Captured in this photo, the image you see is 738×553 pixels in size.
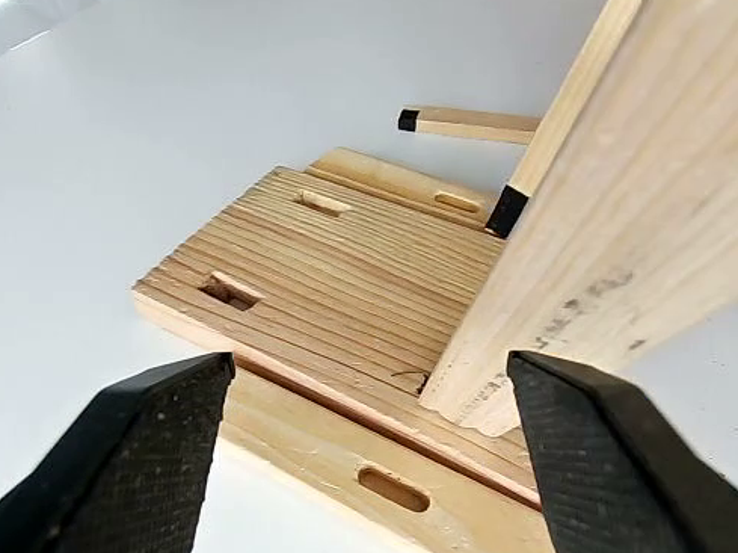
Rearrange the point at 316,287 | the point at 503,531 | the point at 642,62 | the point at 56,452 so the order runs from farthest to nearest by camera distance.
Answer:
the point at 316,287 → the point at 503,531 → the point at 642,62 → the point at 56,452

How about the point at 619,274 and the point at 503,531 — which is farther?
the point at 503,531

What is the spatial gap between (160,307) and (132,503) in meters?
0.19

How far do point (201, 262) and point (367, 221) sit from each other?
0.10m

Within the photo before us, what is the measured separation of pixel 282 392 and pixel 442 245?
0.414ft

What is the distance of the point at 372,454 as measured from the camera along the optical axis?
0.19m

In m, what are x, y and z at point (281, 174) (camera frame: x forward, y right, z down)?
(0.310, -0.058, -0.066)

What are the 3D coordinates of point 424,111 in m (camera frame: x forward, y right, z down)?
(0.402, 0.046, -0.135)

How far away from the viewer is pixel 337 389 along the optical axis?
20.4cm

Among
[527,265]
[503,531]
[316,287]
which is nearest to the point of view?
[527,265]

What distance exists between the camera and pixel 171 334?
25.5 centimetres

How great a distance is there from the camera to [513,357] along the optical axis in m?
0.10

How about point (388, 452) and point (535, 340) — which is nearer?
point (535, 340)

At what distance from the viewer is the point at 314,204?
0.977 feet

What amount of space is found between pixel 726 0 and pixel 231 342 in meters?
0.20

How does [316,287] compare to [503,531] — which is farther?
[316,287]

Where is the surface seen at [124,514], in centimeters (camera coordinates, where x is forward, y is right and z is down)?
(5.6, -3.2, 3.1)

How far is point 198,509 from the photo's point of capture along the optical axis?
8.1 cm

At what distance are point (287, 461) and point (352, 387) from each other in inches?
1.69

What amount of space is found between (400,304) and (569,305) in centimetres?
12.4

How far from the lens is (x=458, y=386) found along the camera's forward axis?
176 millimetres

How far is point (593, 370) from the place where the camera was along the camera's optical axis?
0.08 metres

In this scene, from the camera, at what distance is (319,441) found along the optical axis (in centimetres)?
19.2
